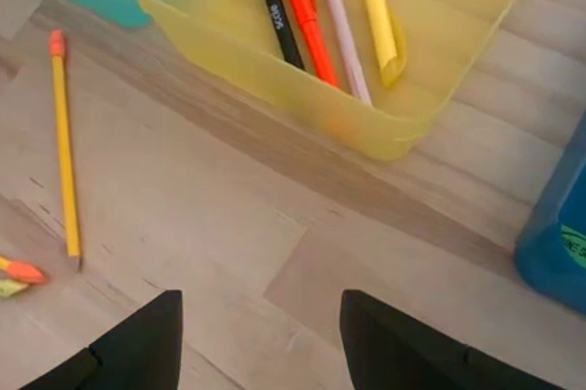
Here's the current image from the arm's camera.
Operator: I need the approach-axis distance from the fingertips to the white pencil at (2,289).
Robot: 15.5 cm
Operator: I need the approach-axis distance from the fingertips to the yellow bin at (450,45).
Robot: 19.2 cm
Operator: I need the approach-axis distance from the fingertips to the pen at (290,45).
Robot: 20.6 cm
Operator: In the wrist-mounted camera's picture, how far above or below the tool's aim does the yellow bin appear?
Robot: 6.4 cm up
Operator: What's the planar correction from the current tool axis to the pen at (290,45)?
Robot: 2.9 cm to the right and 6.4 cm up
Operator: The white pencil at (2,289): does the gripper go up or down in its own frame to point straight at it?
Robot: down
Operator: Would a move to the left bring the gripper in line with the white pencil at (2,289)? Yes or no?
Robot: yes
